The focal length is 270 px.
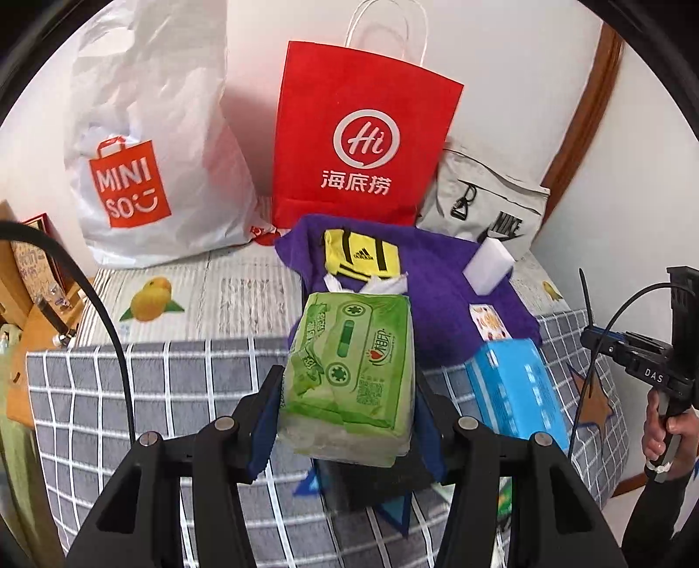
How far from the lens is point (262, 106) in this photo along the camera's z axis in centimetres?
32.6

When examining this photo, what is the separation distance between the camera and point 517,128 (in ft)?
1.427

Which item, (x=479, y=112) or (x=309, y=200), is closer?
(x=309, y=200)

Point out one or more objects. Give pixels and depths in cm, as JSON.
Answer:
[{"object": "green tissue pack", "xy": [352, 367], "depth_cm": 10.0}, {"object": "checked blanket", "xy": [153, 384], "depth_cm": 19.5}]

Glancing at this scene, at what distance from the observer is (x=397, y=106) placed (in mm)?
260

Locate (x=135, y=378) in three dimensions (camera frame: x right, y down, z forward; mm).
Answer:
(-199, 71, 190)

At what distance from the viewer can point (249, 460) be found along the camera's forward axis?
0.208 feet

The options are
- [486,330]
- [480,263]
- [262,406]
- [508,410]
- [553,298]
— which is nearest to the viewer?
[262,406]

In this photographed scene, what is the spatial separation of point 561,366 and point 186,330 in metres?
0.555

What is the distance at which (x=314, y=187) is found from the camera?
13.54 inches

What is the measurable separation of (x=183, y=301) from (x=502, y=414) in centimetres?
37.5

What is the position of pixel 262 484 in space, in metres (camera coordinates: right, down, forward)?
(-0.069, 0.151, 0.180)

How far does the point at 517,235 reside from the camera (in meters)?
0.451

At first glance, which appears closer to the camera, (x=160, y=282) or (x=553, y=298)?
(x=160, y=282)

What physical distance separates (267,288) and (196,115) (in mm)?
213

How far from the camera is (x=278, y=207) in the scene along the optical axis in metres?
0.363

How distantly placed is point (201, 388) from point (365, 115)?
34.6 cm

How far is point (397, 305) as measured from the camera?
11.8cm
